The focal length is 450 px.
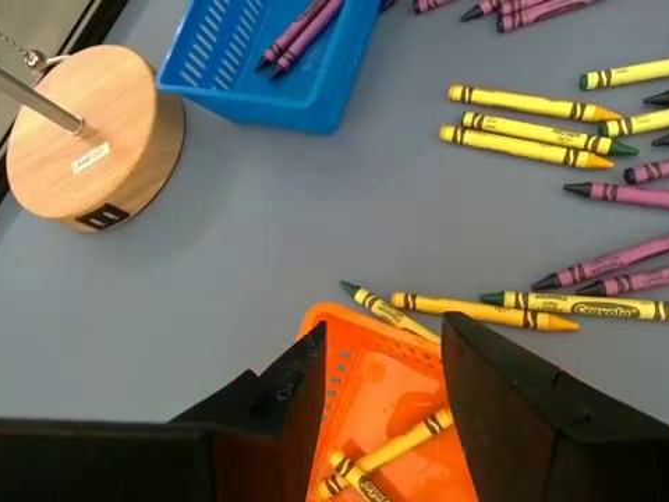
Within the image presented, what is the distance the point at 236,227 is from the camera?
300mm

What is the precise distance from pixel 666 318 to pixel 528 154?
104mm

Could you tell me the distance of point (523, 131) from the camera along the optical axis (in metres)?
0.249

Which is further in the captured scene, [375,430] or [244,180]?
[244,180]

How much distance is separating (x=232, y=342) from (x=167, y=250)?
8.5cm

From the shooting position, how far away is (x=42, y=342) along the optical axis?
0.330 meters

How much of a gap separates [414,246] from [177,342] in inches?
6.46

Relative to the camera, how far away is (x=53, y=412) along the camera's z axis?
0.311 meters

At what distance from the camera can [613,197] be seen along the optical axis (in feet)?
0.744

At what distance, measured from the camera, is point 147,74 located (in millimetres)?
317

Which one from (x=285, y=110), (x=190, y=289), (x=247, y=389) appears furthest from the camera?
(x=190, y=289)

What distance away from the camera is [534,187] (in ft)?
0.805

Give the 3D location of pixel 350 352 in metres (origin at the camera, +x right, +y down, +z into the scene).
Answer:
(0.008, 0.053, 0.238)

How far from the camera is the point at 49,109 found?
302 millimetres

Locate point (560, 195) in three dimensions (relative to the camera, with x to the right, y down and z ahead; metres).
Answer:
(0.120, -0.029, 0.240)

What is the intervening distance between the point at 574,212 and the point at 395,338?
124mm

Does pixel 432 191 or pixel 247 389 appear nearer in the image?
pixel 247 389
